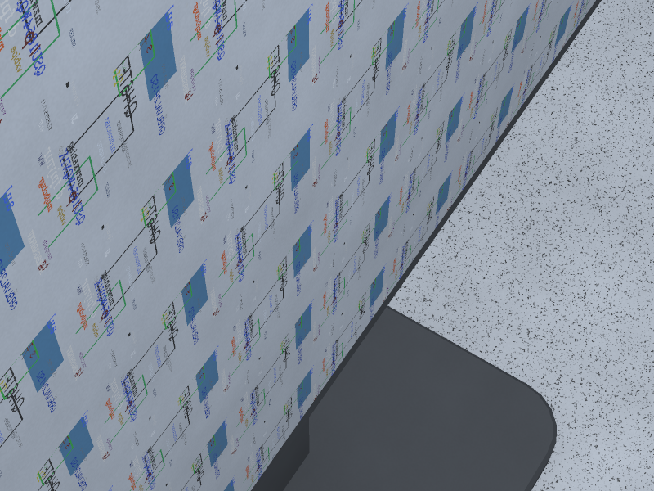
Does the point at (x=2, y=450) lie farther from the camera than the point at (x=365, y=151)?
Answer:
no
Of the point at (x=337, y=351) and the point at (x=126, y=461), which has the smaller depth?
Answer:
It's the point at (x=126, y=461).
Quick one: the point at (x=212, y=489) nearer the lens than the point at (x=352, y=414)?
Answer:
yes
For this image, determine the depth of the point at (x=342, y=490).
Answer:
Estimated at 631 millimeters.
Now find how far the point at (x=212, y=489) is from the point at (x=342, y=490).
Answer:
My estimate is 150 millimeters.
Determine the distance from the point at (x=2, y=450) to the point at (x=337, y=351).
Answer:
Somewhere around 241 millimeters.
